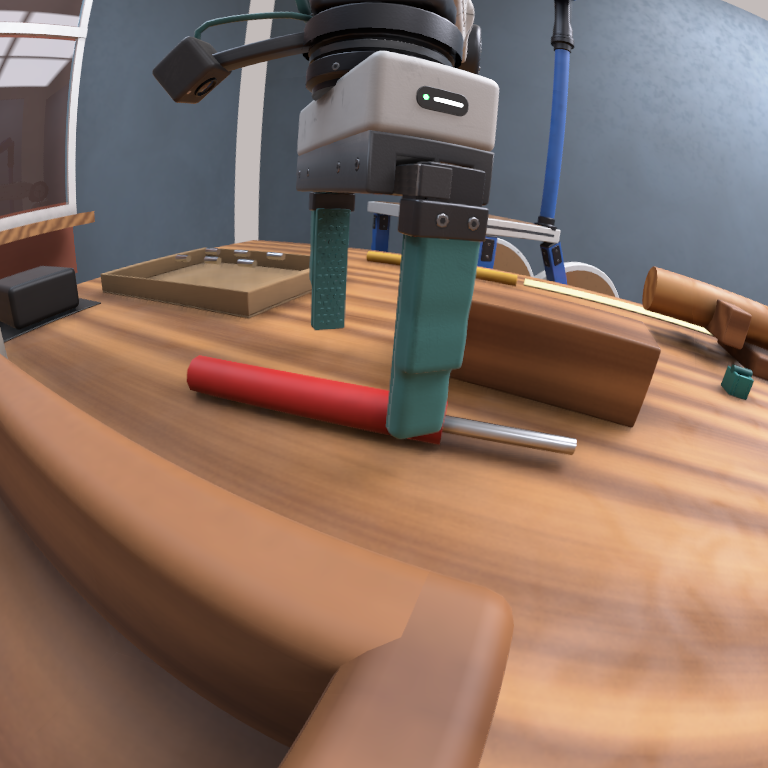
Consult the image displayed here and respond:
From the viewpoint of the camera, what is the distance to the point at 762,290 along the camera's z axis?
1.466 meters

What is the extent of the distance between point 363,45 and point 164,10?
2.163 metres

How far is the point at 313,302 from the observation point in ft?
0.775

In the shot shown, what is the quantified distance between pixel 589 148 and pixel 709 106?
2.630 ft

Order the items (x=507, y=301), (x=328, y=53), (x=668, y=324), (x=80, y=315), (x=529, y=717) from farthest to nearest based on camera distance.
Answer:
(x=668, y=324)
(x=80, y=315)
(x=507, y=301)
(x=328, y=53)
(x=529, y=717)

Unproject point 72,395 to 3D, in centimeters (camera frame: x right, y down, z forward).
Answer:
(-18.1, 0.7, 18.0)

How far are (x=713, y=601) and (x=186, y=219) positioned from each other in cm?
225.0

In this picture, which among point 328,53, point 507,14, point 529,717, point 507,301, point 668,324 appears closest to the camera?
point 529,717

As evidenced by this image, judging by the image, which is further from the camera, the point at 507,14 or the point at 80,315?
the point at 507,14

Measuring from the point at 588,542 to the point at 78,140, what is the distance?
1915mm

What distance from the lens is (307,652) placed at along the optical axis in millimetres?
19

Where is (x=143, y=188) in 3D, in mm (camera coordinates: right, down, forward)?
(-1125, -914, 1459)

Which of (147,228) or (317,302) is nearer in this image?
(317,302)

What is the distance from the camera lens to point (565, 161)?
1688 millimetres

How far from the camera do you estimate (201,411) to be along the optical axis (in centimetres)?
18.2

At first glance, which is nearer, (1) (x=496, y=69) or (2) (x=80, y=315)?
(2) (x=80, y=315)

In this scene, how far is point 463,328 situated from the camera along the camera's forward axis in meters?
0.128

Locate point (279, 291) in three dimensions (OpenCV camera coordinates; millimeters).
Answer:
(-93, -82, 337)

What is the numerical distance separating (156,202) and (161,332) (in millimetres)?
1797

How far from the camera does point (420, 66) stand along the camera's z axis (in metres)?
0.094

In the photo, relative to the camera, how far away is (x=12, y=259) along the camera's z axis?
0.921 metres

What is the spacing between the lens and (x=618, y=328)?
0.195 m

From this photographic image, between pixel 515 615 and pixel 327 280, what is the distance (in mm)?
199
